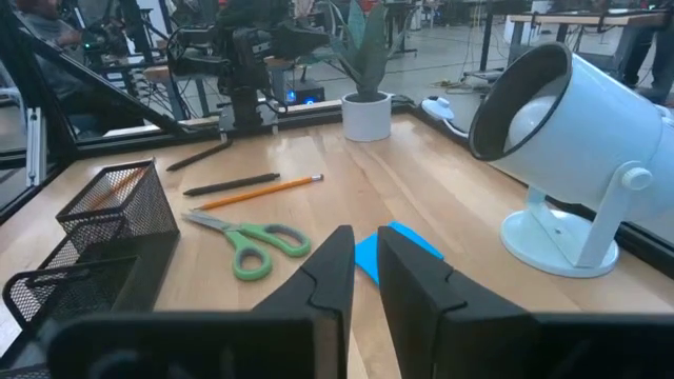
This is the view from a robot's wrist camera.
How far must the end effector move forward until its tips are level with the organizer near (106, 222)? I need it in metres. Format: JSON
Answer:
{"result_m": 0.175}
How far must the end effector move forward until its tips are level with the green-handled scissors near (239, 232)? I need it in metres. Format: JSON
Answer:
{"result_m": 0.269}
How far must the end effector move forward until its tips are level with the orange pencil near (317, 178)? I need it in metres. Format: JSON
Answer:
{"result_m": 0.399}
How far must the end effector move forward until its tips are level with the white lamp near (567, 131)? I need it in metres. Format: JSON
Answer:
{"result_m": 0.149}
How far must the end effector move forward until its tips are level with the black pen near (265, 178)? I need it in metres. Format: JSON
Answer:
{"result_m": 0.408}
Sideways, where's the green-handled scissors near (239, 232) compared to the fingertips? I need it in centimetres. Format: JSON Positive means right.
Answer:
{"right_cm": -12.9}
